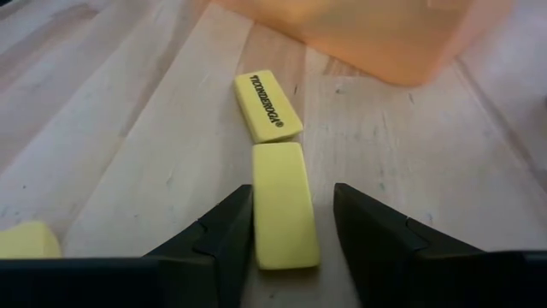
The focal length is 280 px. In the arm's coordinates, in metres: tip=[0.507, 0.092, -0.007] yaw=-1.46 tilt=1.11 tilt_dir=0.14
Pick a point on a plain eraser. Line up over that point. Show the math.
Plain eraser: at (284, 204)
Where the gripper would land: (298, 198)
Offset right in the image ≈ -0.006 m
Offset up in the image ≈ -0.006 m
Image right, in the arm's axes = (cos(yaw), sin(yaw)) = (cos(-1.46), sin(-1.46)) = (0.111, -0.994)
Image up, in the arm's axes = (-sin(yaw), cos(yaw)) = (0.994, 0.111)
Move = offset right · image right + offset up · image up = -0.006 · (0.111, -0.994) + (-0.006) · (0.994, 0.111) = (-0.007, 0.005) m
Target = tip + move = (0.507, 0.092) + (-0.007, 0.005) = (0.500, 0.097) m
Length of the move = √((-0.007)² + 0.005²) = 0.009 m
Lined up before the move (within 0.02 m)? 0.009 < 0.02, so yes
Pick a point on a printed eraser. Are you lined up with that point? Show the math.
Printed eraser: at (267, 106)
Where the gripper would land: (298, 198)
Offset right in the image ≈ -0.013 m
Offset up in the image ≈ 0.047 m
Image right, in the arm's axes = (cos(yaw), sin(yaw)) = (cos(-1.46), sin(-1.46)) = (0.111, -0.994)
Image up, in the arm's axes = (-sin(yaw), cos(yaw)) = (0.994, 0.111)
Move = offset right · image right + offset up · image up = -0.013 · (0.111, -0.994) + 0.047 · (0.994, 0.111) = (0.045, 0.018) m
Target = tip + move = (0.507, 0.092) + (0.045, 0.018) = (0.552, 0.110) m
Length of the move = √(0.045² + 0.018²) = 0.048 m
Lined up (within 0.02 m)? 0.048 ≥ 0.02, so no
